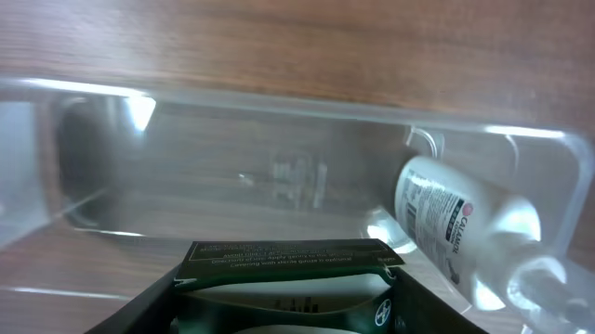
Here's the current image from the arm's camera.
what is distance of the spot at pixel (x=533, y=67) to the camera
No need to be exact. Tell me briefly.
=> The spot at pixel (x=533, y=67) sits 22cm from the camera.
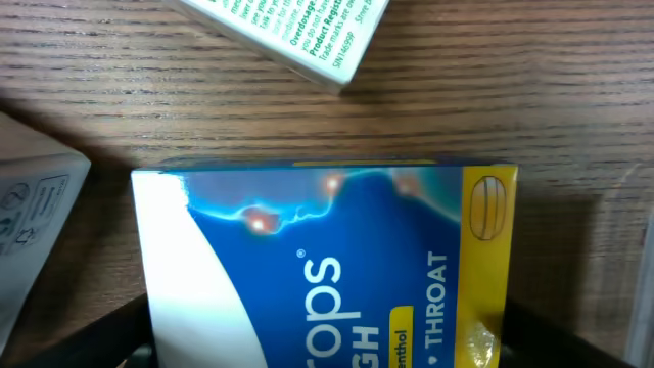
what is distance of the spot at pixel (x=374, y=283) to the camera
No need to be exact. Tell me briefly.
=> The spot at pixel (x=374, y=283) sits 7cm from the camera.
